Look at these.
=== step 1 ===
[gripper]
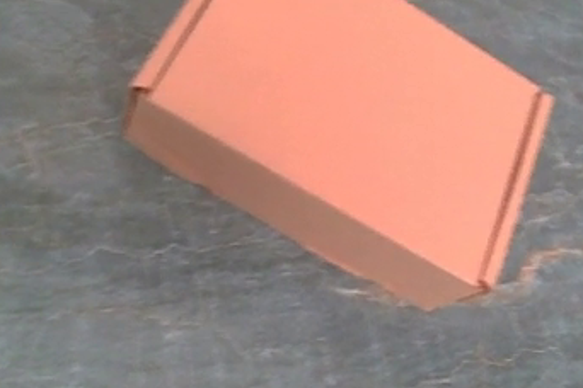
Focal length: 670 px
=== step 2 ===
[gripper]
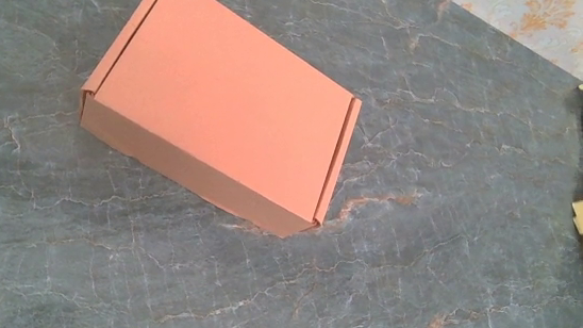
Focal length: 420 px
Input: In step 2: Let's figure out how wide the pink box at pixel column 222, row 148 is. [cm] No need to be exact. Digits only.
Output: 15
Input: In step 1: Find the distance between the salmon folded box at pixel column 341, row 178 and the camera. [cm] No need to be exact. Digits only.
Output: 25
